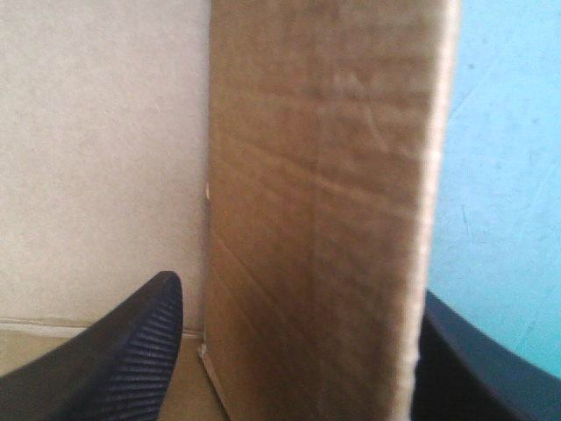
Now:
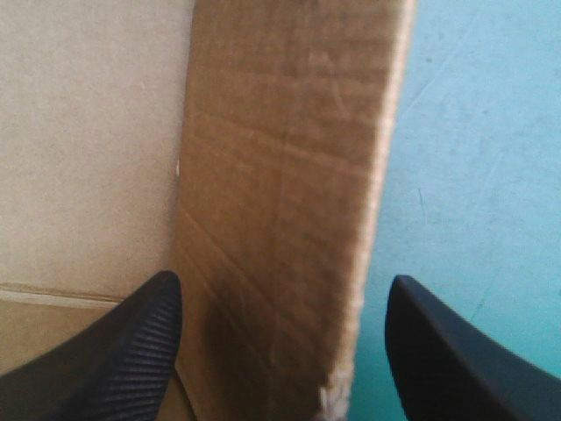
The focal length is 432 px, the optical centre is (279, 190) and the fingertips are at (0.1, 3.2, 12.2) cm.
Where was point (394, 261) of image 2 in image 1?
[436, 284]
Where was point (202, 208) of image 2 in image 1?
[234, 236]
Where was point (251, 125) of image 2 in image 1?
[277, 153]
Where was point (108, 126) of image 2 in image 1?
[126, 152]
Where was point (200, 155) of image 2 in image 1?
[228, 180]
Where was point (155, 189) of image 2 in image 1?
[181, 213]
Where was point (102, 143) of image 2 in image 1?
[123, 170]
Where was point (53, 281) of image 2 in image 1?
[87, 313]
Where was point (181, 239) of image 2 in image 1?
[216, 267]
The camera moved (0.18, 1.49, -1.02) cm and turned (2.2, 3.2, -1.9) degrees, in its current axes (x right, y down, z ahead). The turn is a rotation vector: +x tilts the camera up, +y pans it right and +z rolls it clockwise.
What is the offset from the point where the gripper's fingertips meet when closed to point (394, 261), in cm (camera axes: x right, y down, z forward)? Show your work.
Same point in image 1: (436, 284)
Lens distortion: small
Corrected for the turn = (436, 284) rotated by (-2.2, -3.2, 1.9) degrees = (407, 304)
Parallax in y = 304 − 261 = 43 px
Pixels from centre = 304 − 190 = 114 px
Depth = (focal length × move down − pixels from centre × move ahead) ÷ parallax = (432 × 1.49 − 114 × (-1.02)) ÷ 43 = (643.68 − (-116.28)) ÷ 43 = 759.96 ÷ 43 = 17.7 cm
Right of the camera = (x − centre x) × depth ÷ focal length = (394 − 279) × 17.7 ÷ 432 = 4.7 cm
Down from the camera = (y − centre y) × depth ÷ focal length = (261 − 190) × 17.7 ÷ 432 = 2.9 cm
Offset = (right, down, depth) − fingertips = (4.7, 2.9, 17.7) − (0.1, 3.2, 12.2) = (4.6, -0.3, 5.5) cm
Between the fingers? no
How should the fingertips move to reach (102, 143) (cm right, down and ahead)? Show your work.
Same point in image 1: (123, 170)
Lens distortion: small
Corrected for the turn = (123, 170) rotated by (-2.2, -3.2, 1.9) degrees = (96, 181)
Parallax in y = 181 − 143 = 38 px
Pixels from centre = 181 − 190 = -9 px
Depth = (focal length × move down − pixels from centre × move ahead) ÷ parallax = (432 × 1.49 − (-9) × (-1.02)) ÷ 38 = (643.68 − 9.18) ÷ 38 = 634.5 ÷ 38 = 16.7 cm
Right of the camera = (x − centre x) × depth ÷ focal length = (102 − 279) × 16.7 ÷ 432 = -6.8 cm
Down from the camera = (y − centre y) × depth ÷ focal length = (143 − 190) × 16.7 ÷ 432 = -1.8 cm
Offset = (right, down, depth) − fingertips = (-6.8, -1.8, 16.7) − (0.1, 3.2, 12.2) = (-6.9, -5.0, 4.5) cm
Between the fingers? no
